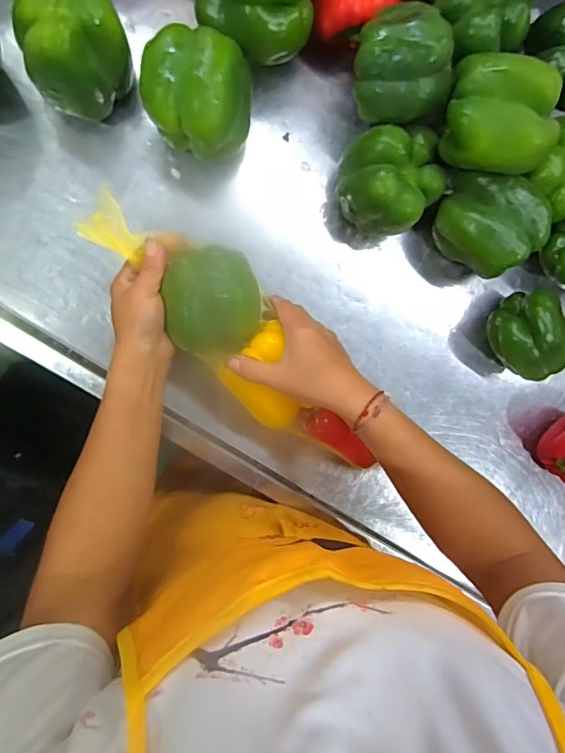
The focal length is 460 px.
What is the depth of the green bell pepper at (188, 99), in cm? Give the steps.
Endpoints: (199, 25), (199, 157)
True size ≈ 12.8 cm
Size in pixels = 157 - 25 = 132 px
Depth = focal length * true size / size in pixels = 460 * 12.8 / 132 = 44.6 cm
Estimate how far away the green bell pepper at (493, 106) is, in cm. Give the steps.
Endpoints: (441, 135), (559, 135)
True size ≈ 10.7 cm
Size in pixels = 559 - 441 = 118 px
Depth = focal length * true size / size in pixels = 460 * 10.7 / 118 = 41.7 cm
